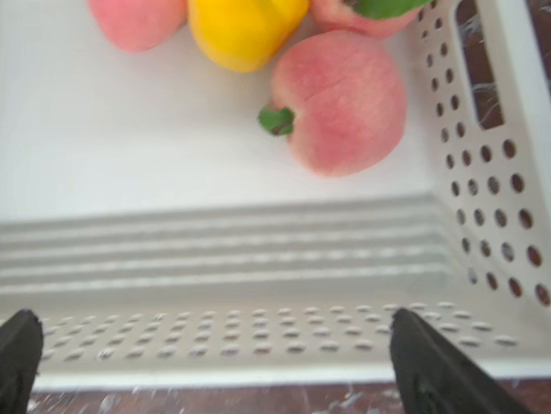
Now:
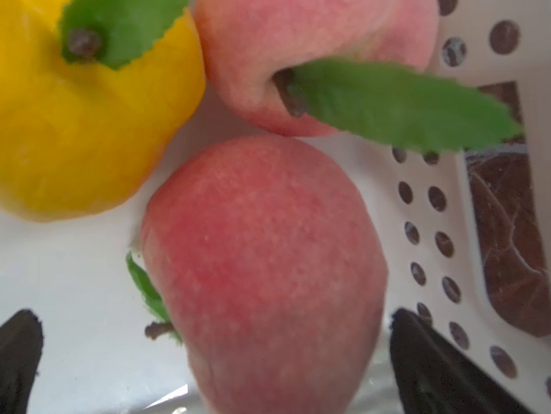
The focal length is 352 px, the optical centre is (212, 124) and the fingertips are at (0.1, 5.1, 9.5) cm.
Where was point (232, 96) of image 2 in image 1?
[324, 12]
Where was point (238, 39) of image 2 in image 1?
out of view
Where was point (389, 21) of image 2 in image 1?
out of view
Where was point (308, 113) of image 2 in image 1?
[362, 14]
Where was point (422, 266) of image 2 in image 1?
[441, 102]
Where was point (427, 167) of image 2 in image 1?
[437, 31]
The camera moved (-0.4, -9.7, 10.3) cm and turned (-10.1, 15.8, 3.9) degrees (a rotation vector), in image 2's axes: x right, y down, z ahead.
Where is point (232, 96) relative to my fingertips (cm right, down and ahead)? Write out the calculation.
Match in image 1: (324, 12)
Lens distortion: small, but non-square pixels can throw off triangulation
Depth by eye ≈ 10.8 cm
Right of the camera = (x - centre x) · depth / focal length = (232 - 212) · 10.8 / 352 = 0.6 cm
Down from the camera = (y - centre y) · depth / focal length = (96 - 124) · 10.8 / 352 = -0.9 cm
Offset = (right, down, depth) - fingertips = (0.6, -0.9, 10.8) - (0.1, 5.1, 9.5) = (0.5, -6.0, 1.3) cm
Between the fingers? no
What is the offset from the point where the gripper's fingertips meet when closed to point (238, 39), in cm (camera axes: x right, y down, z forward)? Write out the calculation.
Match in image 1: out of view, so can't triangulate
Depth by eye ≈ 9.4 cm
Right of the camera ≈ 0.7 cm
Down from the camera ≈ -2.1 cm
Offset = (right, down, depth) - fingertips = (0.7, -2.1, 9.4) - (0.1, 5.1, 9.5) = (0.6, -7.2, -0.1) cm
Between the fingers? no
